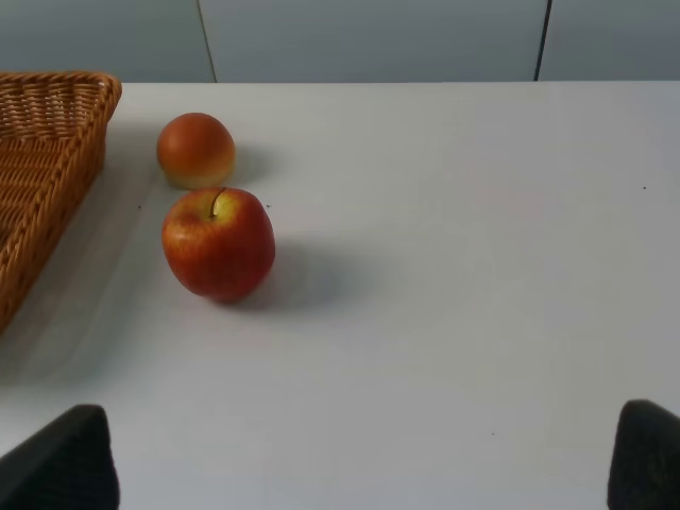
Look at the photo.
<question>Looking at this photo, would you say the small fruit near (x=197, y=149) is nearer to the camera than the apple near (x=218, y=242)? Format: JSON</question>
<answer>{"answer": false}</answer>
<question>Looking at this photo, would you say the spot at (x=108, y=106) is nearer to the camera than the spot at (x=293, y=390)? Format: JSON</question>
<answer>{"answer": false}</answer>
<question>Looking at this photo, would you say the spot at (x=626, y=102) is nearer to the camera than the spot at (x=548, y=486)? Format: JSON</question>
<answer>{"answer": false}</answer>
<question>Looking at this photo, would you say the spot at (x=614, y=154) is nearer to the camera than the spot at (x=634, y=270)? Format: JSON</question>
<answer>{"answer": false}</answer>
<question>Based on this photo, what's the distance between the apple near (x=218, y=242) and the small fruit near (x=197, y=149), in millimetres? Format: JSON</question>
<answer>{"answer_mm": 148}</answer>
